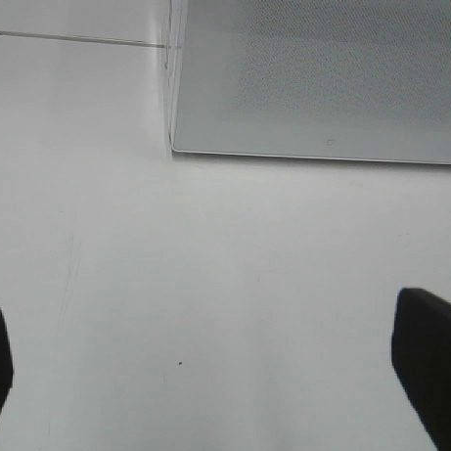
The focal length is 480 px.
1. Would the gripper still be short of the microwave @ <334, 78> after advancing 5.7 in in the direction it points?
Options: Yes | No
Yes
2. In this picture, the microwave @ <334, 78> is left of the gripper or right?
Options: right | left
right
